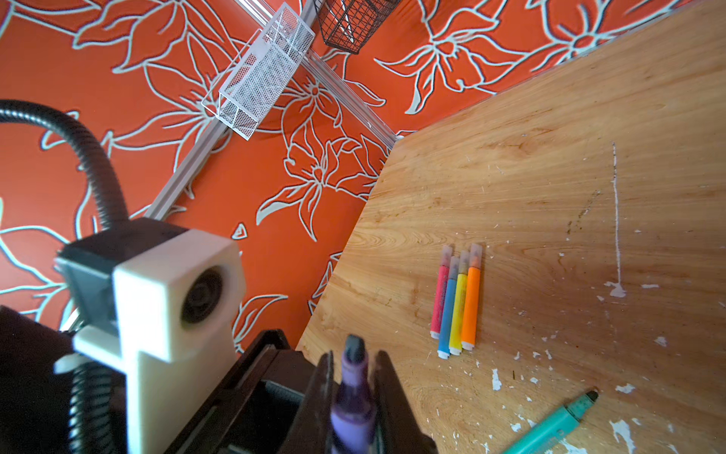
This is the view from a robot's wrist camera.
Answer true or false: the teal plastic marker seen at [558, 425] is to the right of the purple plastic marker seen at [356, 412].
True

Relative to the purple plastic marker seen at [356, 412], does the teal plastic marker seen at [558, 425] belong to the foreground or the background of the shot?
The background

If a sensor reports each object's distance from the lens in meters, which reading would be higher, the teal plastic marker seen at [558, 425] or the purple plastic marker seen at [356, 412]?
The teal plastic marker

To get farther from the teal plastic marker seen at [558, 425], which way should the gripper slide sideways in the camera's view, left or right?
Left

